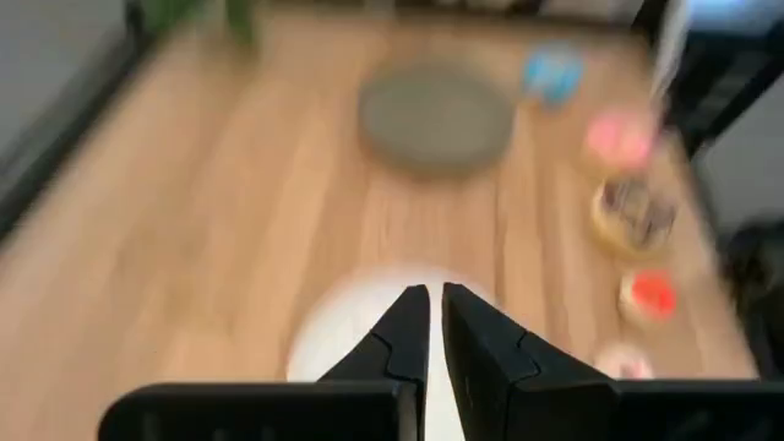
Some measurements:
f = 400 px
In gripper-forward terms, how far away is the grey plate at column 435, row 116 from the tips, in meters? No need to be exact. 0.42
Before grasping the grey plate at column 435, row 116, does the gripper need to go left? no
